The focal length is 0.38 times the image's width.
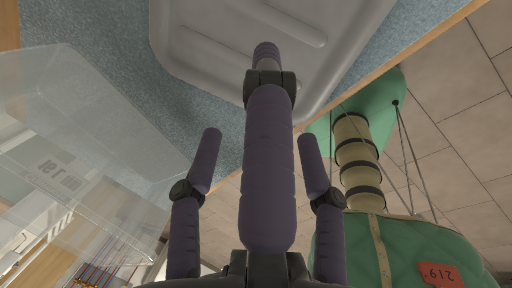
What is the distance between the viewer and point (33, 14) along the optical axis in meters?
0.342

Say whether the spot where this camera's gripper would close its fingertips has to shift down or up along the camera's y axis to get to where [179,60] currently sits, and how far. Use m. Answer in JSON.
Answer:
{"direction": "up", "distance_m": 0.113}

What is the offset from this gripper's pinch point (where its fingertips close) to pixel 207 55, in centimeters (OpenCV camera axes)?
(-7.3, -11.4, 16.6)

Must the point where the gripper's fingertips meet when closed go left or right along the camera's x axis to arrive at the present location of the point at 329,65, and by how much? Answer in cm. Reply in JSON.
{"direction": "right", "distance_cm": 9.1}

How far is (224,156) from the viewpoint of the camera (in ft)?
1.479

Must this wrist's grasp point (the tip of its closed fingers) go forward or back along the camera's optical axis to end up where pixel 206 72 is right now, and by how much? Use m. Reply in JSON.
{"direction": "forward", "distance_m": 0.183}

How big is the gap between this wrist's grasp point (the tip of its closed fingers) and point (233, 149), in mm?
306

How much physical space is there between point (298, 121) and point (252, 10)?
16.3 centimetres

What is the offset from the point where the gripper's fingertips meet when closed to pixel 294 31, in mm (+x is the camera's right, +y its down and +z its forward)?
(43, -123, 119)

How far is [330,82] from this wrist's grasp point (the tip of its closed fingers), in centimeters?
18.8

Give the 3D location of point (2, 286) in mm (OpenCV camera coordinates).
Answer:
(-1835, 1031, 1495)

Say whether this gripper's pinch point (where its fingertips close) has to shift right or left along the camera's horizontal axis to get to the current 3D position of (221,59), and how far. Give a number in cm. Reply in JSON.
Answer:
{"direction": "left", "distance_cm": 5.3}

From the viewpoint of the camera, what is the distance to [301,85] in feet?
0.953

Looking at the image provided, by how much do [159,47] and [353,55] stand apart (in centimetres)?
26.6

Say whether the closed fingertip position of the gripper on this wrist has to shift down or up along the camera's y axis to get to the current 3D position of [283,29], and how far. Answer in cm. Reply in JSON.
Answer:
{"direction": "up", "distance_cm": 12.6}

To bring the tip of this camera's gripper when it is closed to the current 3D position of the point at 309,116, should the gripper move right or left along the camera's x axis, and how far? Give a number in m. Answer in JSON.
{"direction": "right", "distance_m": 0.078}

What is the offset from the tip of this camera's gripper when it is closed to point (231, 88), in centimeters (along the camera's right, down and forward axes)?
(-4.1, -7.3, 18.8)

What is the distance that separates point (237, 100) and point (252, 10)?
124 mm

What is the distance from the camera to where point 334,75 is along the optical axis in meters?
0.269

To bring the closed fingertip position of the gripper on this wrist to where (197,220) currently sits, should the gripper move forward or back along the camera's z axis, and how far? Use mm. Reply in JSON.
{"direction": "back", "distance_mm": 27}
